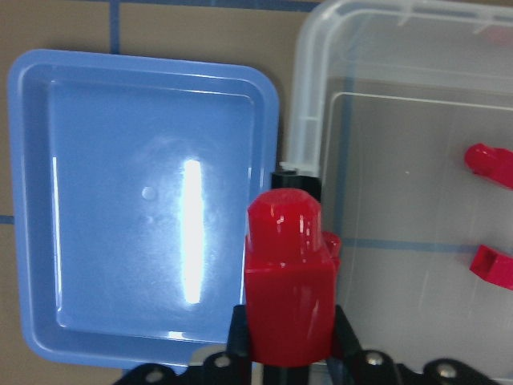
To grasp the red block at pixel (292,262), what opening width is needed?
About 3.3 centimeters.

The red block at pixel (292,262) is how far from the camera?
About 13.5 centimeters.

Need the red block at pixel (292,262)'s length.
About 6.7 centimeters.

